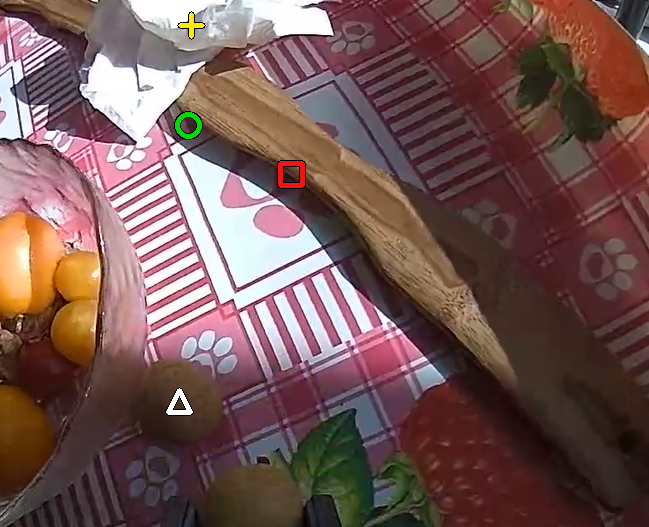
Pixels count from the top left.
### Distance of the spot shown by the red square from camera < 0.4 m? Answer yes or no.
Yes

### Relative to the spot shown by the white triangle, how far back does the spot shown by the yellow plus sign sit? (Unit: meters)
Close to 0.025 m.

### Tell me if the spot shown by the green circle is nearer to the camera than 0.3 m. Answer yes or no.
Yes

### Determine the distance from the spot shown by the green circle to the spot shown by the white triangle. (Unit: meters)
0.109 m or so.

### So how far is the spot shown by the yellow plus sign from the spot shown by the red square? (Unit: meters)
Just about 0.068 m.

